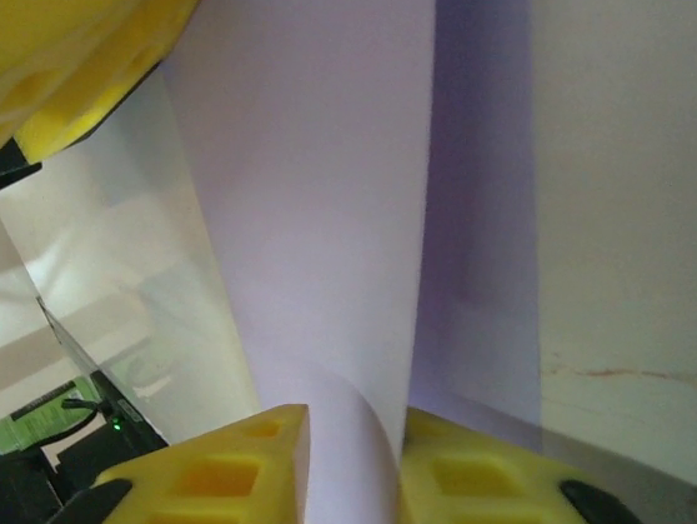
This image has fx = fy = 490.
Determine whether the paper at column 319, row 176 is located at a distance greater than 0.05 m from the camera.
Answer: Yes
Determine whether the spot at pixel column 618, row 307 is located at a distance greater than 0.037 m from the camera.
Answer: Yes
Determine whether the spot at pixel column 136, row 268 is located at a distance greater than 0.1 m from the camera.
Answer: Yes
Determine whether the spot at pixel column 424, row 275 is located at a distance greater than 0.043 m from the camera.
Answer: Yes
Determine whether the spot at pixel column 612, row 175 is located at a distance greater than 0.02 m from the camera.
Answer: Yes
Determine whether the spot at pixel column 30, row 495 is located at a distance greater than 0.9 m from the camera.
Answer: No
